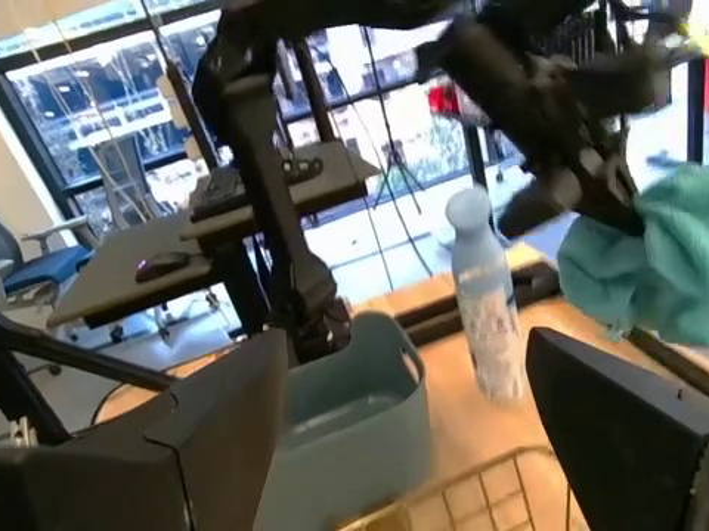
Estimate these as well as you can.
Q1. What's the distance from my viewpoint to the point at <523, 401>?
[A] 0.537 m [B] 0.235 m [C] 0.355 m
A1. A

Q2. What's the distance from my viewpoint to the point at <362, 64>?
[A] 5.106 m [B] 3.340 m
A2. B

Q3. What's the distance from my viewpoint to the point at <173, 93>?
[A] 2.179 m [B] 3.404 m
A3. A

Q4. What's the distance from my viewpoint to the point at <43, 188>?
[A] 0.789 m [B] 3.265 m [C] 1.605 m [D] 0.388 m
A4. B

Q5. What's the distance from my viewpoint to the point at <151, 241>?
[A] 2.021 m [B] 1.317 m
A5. B

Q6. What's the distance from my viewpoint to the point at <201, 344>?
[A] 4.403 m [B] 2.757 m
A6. B

